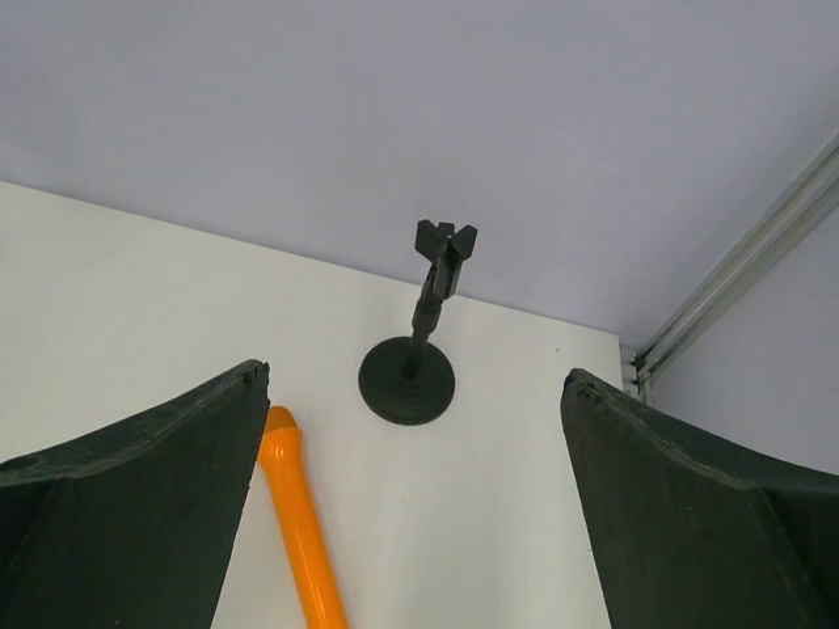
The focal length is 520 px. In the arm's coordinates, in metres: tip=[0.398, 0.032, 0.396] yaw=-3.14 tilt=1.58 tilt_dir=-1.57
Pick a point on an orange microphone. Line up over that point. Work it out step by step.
Orange microphone: at (281, 448)
Going straight down, the gripper lands at: (345, 618)
Offset right in the image ≈ -0.074 m
Offset up in the image ≈ 0.126 m
Image right, in the arm's axes = (cos(yaw), sin(yaw)) = (cos(-3.14), sin(-3.14)) = (-1.000, -0.002)
Image up, in the arm's axes = (-sin(yaw), cos(yaw)) = (0.002, -1.000)
Move = offset right × image right + offset up × image up = -0.074 × (-1.000, -0.002) + 0.126 × (0.002, -1.000) = (0.074, -0.126) m
Target = tip + move = (0.398, 0.032) + (0.074, -0.126) = (0.472, -0.094) m
Length of the move = √(0.074² + (-0.126)²) = 0.146 m
Lined up to begin with (within 0.02 m)? 0.146 ≥ 0.02, so no
